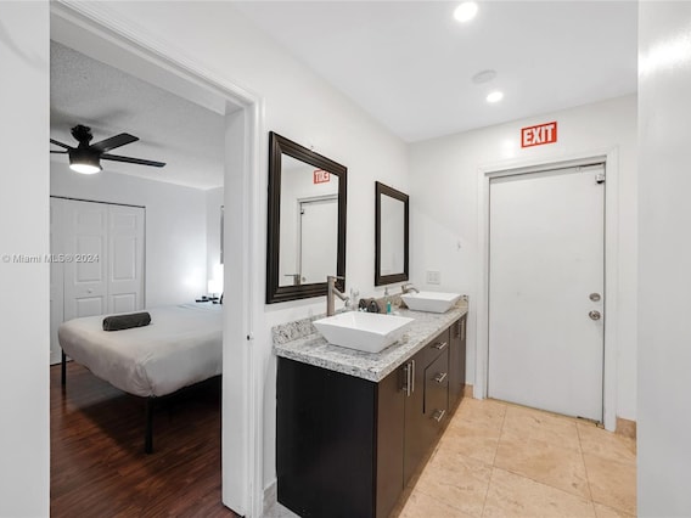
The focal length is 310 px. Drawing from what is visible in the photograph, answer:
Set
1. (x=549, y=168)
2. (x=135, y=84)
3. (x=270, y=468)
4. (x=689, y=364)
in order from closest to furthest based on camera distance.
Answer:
(x=689, y=364)
(x=270, y=468)
(x=135, y=84)
(x=549, y=168)

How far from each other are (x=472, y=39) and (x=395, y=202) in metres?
1.39

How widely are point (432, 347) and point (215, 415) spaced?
6.25 ft

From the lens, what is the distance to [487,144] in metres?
2.80

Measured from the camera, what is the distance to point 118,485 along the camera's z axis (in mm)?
1717

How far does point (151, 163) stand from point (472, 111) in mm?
2961

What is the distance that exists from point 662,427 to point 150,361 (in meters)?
2.44

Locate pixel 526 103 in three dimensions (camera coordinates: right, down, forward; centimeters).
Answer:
(134, -116, 241)

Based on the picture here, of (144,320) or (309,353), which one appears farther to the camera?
(144,320)

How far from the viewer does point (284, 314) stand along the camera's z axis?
1702mm

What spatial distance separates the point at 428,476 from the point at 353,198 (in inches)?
72.0

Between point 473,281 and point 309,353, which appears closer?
point 309,353

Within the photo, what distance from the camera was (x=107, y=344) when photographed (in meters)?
2.34

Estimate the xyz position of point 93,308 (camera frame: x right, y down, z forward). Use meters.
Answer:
(-3.35, 0.65, 4.01)

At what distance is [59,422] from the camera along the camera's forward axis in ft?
7.64

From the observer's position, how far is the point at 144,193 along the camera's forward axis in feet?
14.9

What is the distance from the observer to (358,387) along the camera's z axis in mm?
1358

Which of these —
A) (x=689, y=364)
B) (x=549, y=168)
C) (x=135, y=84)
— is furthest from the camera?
(x=549, y=168)

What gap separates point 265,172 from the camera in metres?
1.55

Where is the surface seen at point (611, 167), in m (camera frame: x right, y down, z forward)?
(1.93, -0.67, 2.38)

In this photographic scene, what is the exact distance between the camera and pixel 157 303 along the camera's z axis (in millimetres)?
4687

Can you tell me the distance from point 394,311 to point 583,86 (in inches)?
80.7

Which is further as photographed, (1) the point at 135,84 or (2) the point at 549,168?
(2) the point at 549,168
